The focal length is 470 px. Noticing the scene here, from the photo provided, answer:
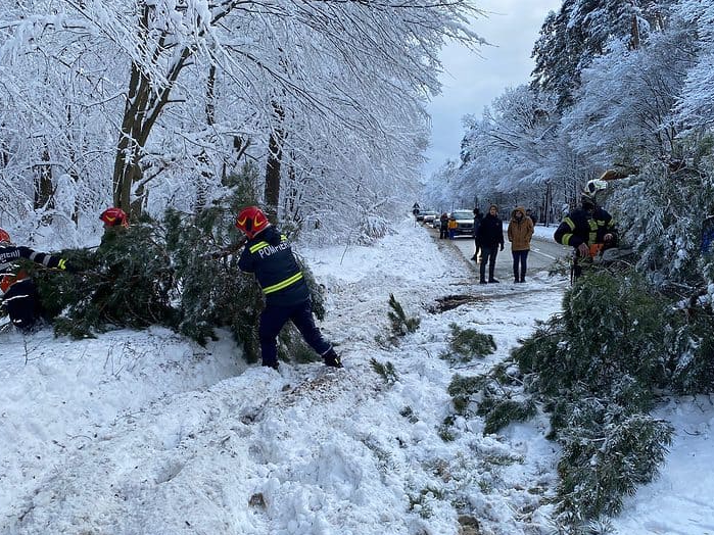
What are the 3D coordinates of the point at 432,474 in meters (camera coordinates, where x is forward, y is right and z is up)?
(3.00, 0.49, -1.34)

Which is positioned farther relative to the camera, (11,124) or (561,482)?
(11,124)

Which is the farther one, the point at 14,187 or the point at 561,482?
the point at 14,187

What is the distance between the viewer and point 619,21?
85.8ft

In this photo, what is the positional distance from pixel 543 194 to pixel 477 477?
50.5 m

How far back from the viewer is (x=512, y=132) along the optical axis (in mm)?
41742

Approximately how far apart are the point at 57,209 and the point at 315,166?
5.36 meters

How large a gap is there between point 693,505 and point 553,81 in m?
36.0

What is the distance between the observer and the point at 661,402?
3.41 metres

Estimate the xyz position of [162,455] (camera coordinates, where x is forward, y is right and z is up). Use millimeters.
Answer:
(3063, -1273, -1238)

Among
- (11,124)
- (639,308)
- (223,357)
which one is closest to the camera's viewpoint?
(639,308)

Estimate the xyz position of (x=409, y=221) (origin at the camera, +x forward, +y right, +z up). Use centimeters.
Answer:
(4551, 507, 450)

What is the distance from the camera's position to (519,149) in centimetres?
4096

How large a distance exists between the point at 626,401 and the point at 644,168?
2.32 m

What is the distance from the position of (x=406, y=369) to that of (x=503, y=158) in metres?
41.9

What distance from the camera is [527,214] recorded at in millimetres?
10185

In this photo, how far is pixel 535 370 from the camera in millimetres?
3971

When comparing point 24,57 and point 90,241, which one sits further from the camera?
point 90,241

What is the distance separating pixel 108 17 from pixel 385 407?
11.4 feet

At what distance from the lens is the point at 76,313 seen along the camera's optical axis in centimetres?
471

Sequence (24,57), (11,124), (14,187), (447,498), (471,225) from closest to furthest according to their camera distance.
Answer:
(447,498) < (24,57) < (11,124) < (14,187) < (471,225)

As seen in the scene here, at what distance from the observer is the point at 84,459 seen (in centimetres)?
296

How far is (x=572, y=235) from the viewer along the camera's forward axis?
6114mm
